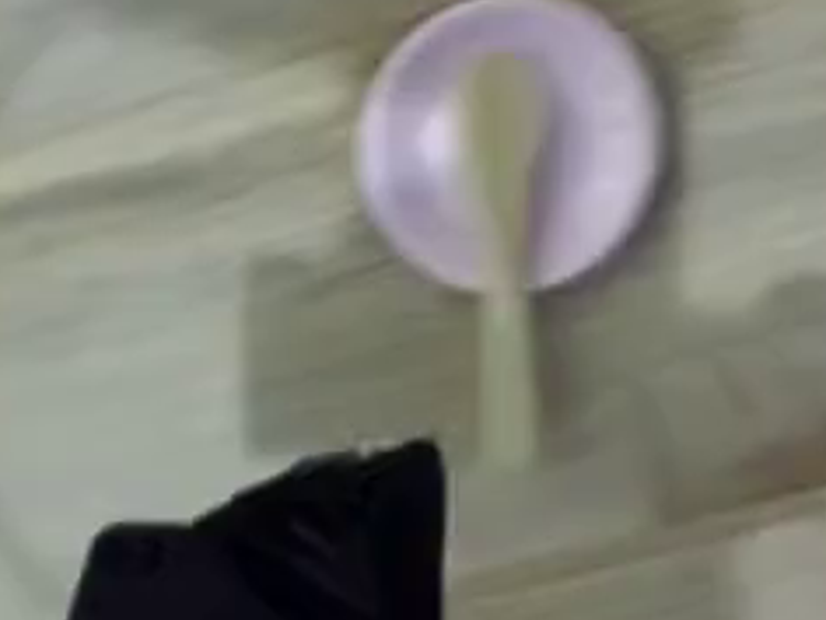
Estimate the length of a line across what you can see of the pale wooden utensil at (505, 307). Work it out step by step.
True size ~ 11.6 cm
Opposite edges: (505, 54), (505, 467)
Size in pixels = 467 - 54 = 413 px
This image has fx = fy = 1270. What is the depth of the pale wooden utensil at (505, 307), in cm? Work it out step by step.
Depth = focal length * true size / size in pixels = 1270 * 11.6 / 413 = 35.7 cm
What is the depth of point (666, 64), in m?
0.352
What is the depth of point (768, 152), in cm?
35.7
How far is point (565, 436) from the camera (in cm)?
37.0
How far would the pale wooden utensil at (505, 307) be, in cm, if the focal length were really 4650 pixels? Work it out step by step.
Depth = focal length * true size / size in pixels = 4650 * 11.6 / 413 = 130.6 cm
